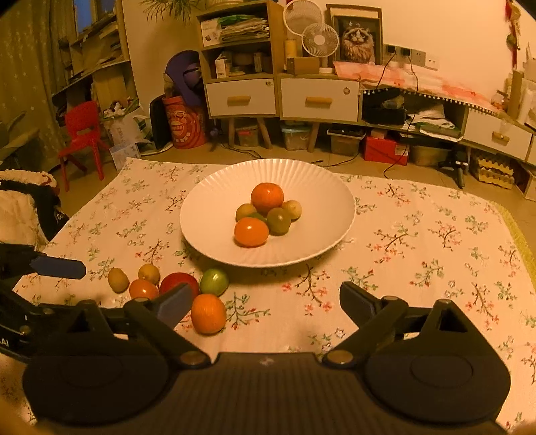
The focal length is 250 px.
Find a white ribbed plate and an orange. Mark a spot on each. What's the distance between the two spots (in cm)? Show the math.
White ribbed plate: at (208, 207), depth ≈ 31.6 cm
Orange: at (267, 197), depth ≈ 30.8 cm
Difference across the image ≈ 7.7 cm
Depth difference = 31.6 - 30.8 = 0.8 cm
Distance = sqrt(difference across the image^2 + depth difference^2) = sqrt(7.7^2 + 0.8^2) = 7.7 cm
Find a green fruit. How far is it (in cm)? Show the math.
Position in the image: (214, 282)
Opposite edges: (200, 279), (229, 285)
Size in pixels = sqrt((229 - 200)^2 + (285 - 279)^2) = 30 px
Real size ≈ 3.0 cm
Distance from the camera = focal length * real size / size in pixels = 250 * 3.0 / 30 = 25.0 cm
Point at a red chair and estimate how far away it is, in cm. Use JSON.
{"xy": [82, 134], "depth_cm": 131.4}
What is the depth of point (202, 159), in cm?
128.5
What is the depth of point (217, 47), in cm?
97.3
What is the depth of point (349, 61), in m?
1.038
